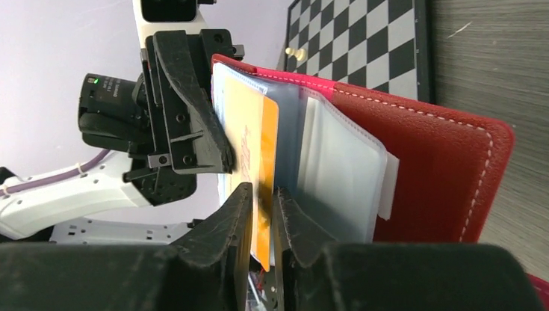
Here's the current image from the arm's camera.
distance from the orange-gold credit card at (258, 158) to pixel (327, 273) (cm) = 10.5
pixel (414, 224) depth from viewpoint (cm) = 10.7
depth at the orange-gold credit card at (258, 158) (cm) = 13.6
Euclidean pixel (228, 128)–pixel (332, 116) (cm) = 7.3
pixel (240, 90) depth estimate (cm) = 14.6
